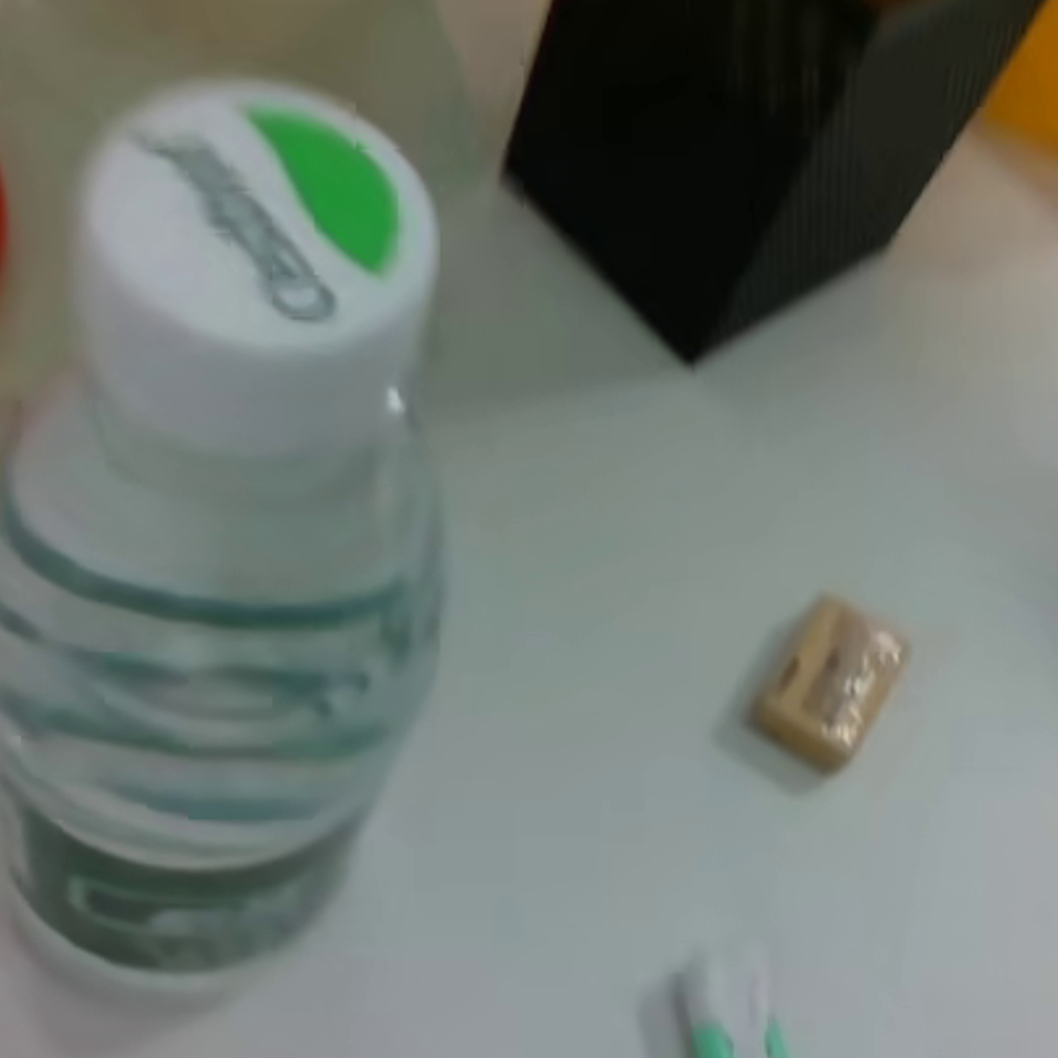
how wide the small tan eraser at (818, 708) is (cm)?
~2.1 centimetres

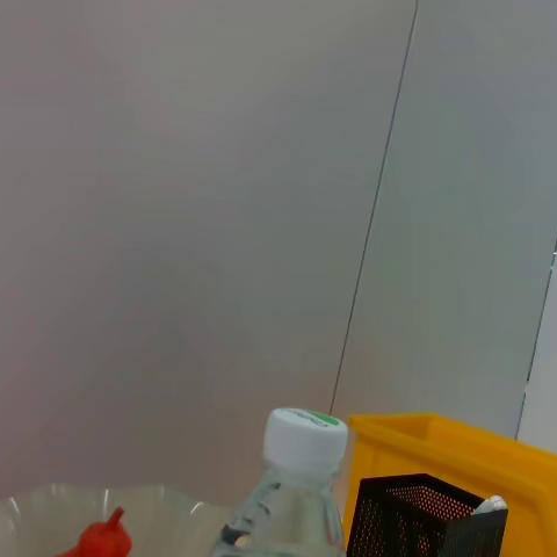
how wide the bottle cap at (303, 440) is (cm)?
~3.1 centimetres

